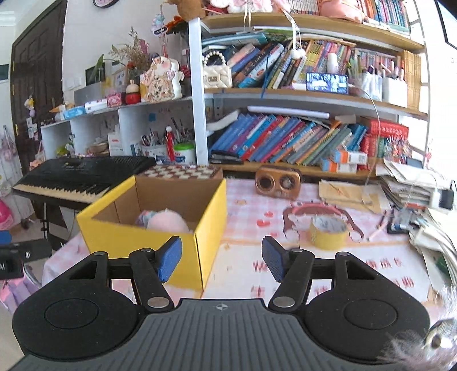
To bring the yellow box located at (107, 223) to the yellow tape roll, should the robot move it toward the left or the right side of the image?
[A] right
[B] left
[A]
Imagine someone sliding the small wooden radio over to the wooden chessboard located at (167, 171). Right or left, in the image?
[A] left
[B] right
[A]
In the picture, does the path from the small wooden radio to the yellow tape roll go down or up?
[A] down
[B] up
[A]
